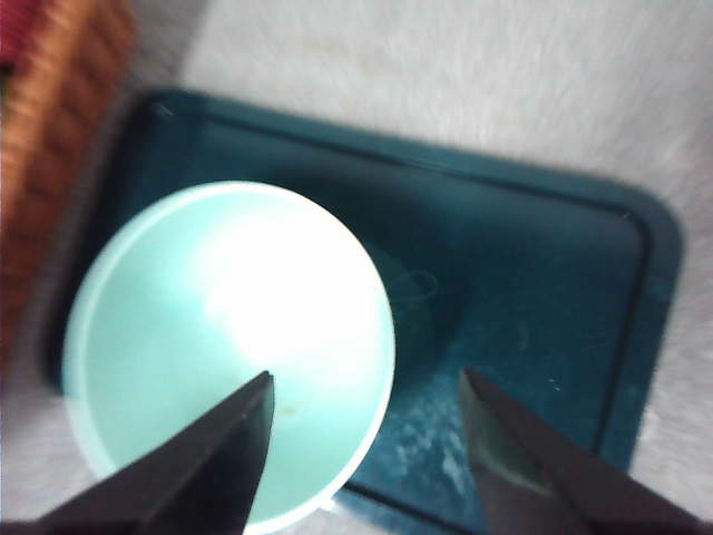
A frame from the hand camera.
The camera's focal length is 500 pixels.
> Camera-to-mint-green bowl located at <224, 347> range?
approximately 230mm
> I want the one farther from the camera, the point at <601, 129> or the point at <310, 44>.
the point at <310, 44>
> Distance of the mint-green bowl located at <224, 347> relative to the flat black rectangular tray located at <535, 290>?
approximately 140mm
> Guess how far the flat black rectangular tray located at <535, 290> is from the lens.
approximately 211mm
